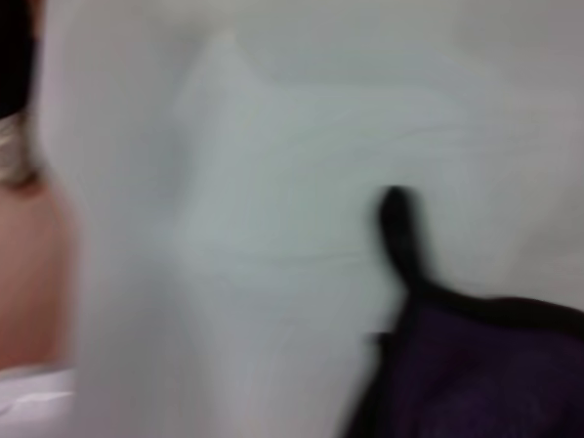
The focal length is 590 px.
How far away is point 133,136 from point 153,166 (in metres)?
0.02

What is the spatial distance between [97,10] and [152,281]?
138 millimetres

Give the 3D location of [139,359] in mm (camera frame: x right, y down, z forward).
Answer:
(-59, 54, 230)

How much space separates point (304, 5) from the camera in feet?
0.90

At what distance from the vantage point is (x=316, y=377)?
21.9cm

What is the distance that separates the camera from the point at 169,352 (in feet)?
0.75

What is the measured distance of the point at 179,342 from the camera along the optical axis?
0.23 m

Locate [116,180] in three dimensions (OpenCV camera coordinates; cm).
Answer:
(-7.5, -1.7, 25.6)

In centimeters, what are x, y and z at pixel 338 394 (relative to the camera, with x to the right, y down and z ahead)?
(1.7, 6.4, 21.5)

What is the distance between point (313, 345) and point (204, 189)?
8.0 centimetres

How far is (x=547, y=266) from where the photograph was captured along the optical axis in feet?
0.73

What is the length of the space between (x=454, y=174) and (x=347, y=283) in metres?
0.06

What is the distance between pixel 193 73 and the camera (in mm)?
269

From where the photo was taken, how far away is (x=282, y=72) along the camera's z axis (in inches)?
10.37

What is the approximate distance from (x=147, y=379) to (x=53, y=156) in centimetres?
10.7

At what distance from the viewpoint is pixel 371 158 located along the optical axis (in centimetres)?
24.5

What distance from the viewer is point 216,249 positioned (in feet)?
0.79

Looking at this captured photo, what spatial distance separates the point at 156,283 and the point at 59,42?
0.13 meters
